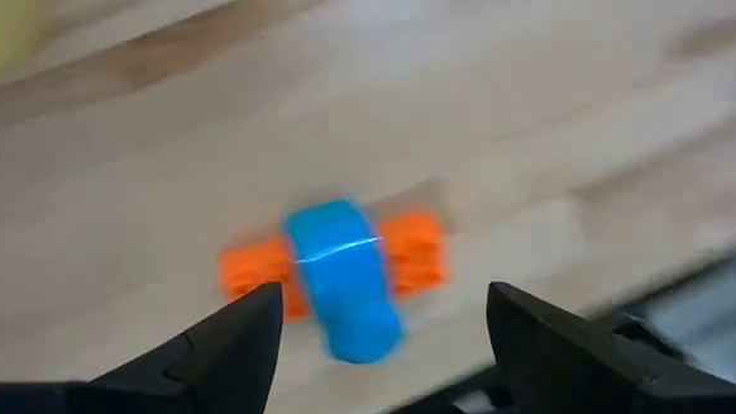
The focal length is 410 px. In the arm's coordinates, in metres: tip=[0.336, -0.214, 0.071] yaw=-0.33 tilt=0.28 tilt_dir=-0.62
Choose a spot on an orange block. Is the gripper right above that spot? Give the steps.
Orange block: pixel (252, 265)
Where the gripper would land: (336, 217)
Offset right in the picture ~ -0.034 m
Offset up in the picture ~ -0.020 m
Picture right, in the arm's axes = (cos(yaw), sin(yaw)) = (cos(-0.33), sin(-0.33)) = (0.946, -0.324)
Picture up, in the arm's axes = (-sin(yaw), cos(yaw)) = (0.324, 0.946)
Move = offset right * picture right + offset up * picture up = -0.034 * (0.946, -0.324) + (-0.020) * (0.324, 0.946) = (-0.039, -0.008) m
Target = tip + move = (0.336, -0.214) + (-0.039, -0.008) = (0.297, -0.222) m
Length of the move = sqrt((-0.039)**2 + (-0.008)**2) = 0.040 m
Lined up (within 0.02 m)? 0.040 >= 0.02, so no
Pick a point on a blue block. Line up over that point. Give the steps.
Blue block: pixel (343, 279)
Where the gripper would land: (336, 217)
Offset right in the picture ~ -0.002 m
Offset up in the picture ~ -0.020 m
Picture right, in the arm's axes = (cos(yaw), sin(yaw)) = (cos(-0.33), sin(-0.33)) = (0.946, -0.324)
Picture up, in the arm's axes = (-sin(yaw), cos(yaw)) = (0.324, 0.946)
Move = offset right * picture right + offset up * picture up = -0.002 * (0.946, -0.324) + (-0.020) * (0.324, 0.946) = (-0.008, -0.018) m
Target = tip + move = (0.336, -0.214) + (-0.008, -0.018) = (0.328, -0.232) m
Length of the move = sqrt((-0.008)**2 + (-0.018)**2) = 0.01970 m
Lined up before moving (within 0.02 m)? 0.01970 < 0.02, so yes
